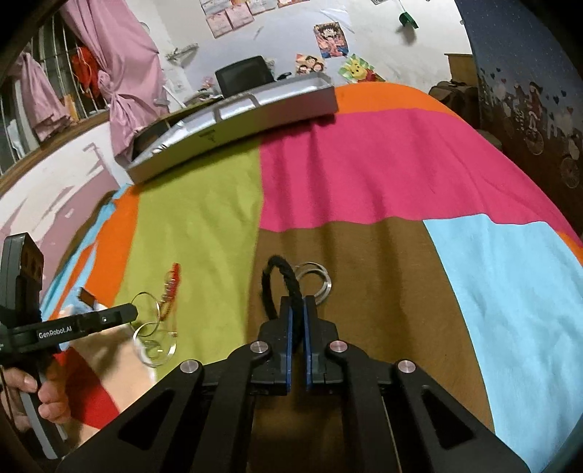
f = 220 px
[request] So is the spot at x=358, y=70 further from the camera than 0.94 m, would you say? Reply YES or NO.
[reply] YES
[request] Could you estimate how far the spot at x=326, y=348 is from the camera?
[reply] Somewhere near 0.078 m.
[request] I'd like the distance from the camera to the spot at x=327, y=336.
[reply] I'd estimate 0.087 m.
[request] Need depth of the spot at x=179, y=227 from the camera.
[reply] Around 0.244 m.
[request] What is the direct line distance between the spot at x=327, y=336 and the spot at x=358, y=70?
[reply] They're about 2.206 m apart.
[request] which one is more distant the spot at x=127, y=385 or the spot at x=124, y=235
[reply] The spot at x=124, y=235 is the farther one.
[request] Using depth, how far is the spot at x=179, y=227 from the spot at x=124, y=235?
[reply] It's about 0.123 m.
